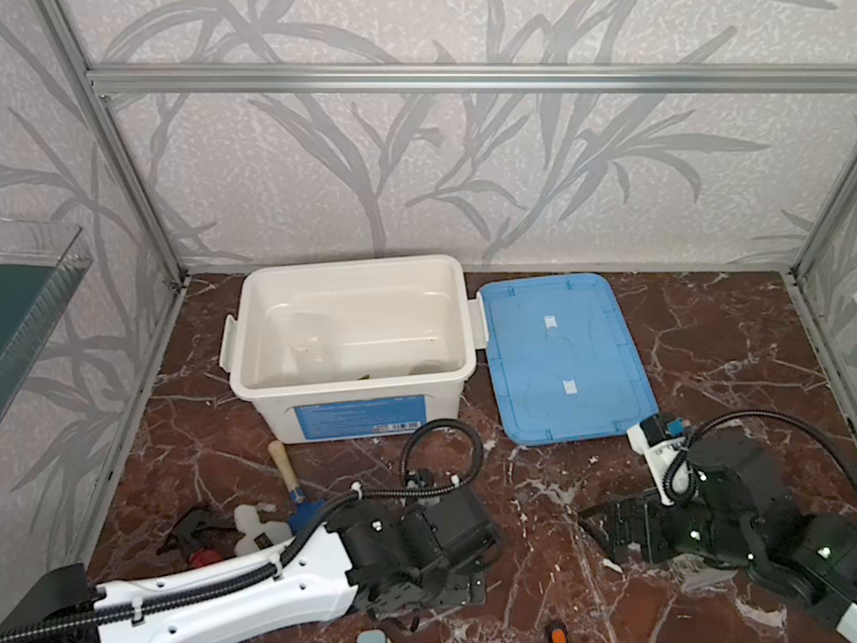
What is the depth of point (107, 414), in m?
1.061
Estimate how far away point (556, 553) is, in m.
0.895
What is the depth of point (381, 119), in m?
1.048
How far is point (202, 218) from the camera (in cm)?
119.1
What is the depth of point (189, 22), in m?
0.924
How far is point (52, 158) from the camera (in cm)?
92.1
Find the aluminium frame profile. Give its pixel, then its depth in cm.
(110, 79), 95.7 cm
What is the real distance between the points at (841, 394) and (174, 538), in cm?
105.2
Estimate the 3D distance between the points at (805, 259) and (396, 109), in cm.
81.2
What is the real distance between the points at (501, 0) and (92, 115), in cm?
62.4
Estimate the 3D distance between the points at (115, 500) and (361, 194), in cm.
61.5
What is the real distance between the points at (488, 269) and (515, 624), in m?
0.647
